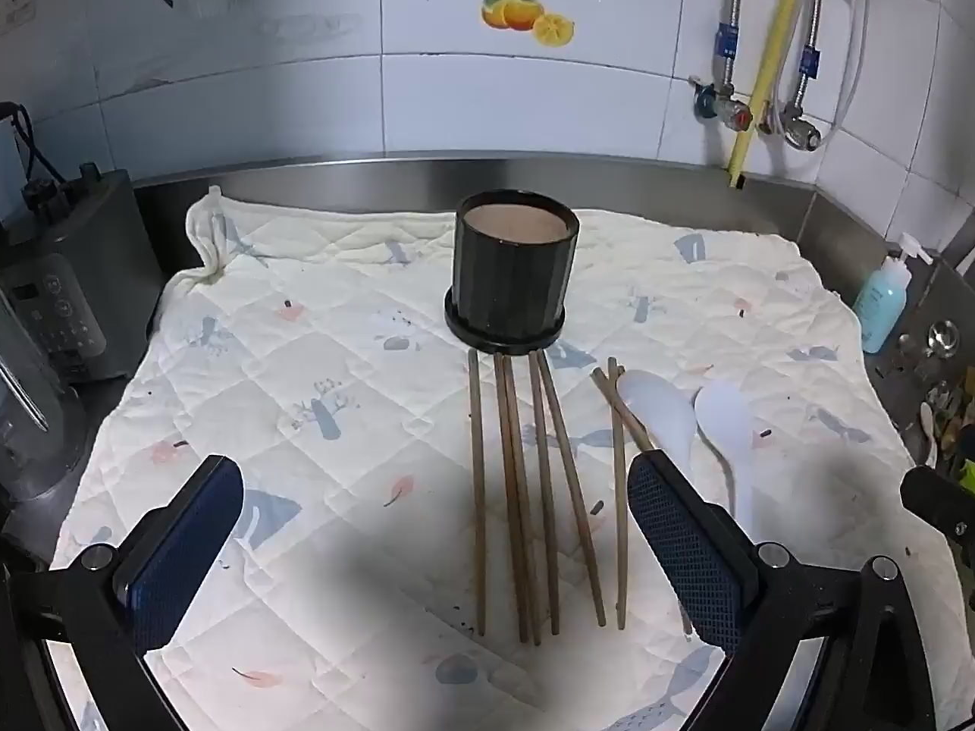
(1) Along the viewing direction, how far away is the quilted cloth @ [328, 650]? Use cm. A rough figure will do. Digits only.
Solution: 21
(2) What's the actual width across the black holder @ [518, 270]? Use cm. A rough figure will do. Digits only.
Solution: 10
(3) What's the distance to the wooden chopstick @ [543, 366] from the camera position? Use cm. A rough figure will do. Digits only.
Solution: 39
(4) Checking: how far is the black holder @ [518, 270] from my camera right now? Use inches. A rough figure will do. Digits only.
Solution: 14
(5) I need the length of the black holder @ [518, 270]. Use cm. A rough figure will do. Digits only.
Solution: 15
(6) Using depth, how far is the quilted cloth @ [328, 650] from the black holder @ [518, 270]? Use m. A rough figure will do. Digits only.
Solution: 0.29
